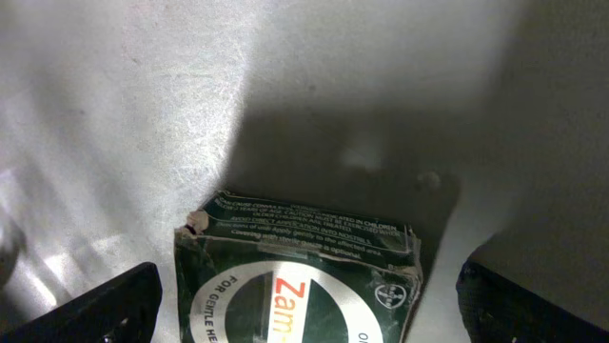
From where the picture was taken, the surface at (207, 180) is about 9.7 centimeters away.
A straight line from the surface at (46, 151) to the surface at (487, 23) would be 13.8 centimeters long.
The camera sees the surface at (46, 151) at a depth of 10.5 centimeters.
